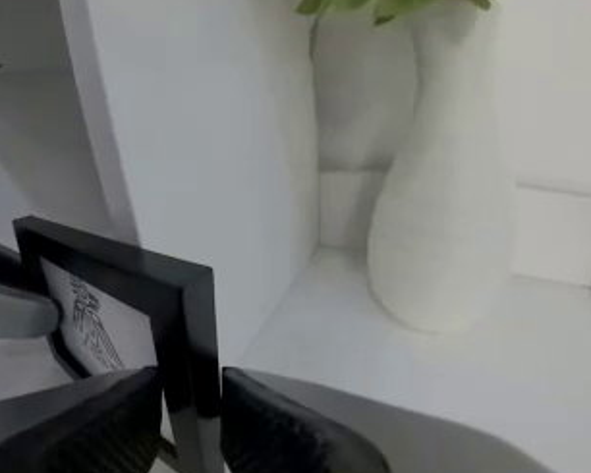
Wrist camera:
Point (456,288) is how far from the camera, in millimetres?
It's 190mm away.
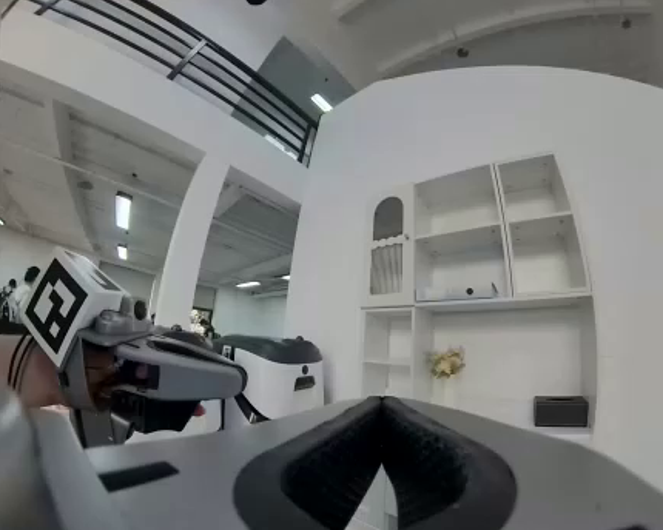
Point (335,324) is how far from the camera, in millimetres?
It's 1560mm away.
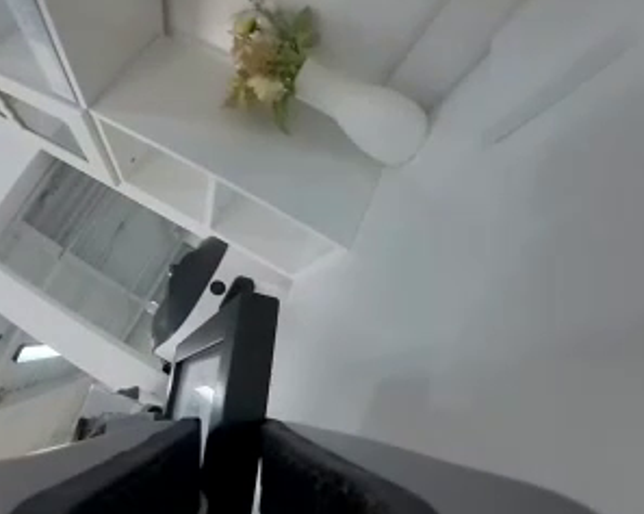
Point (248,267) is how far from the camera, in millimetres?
It's 1122mm away.
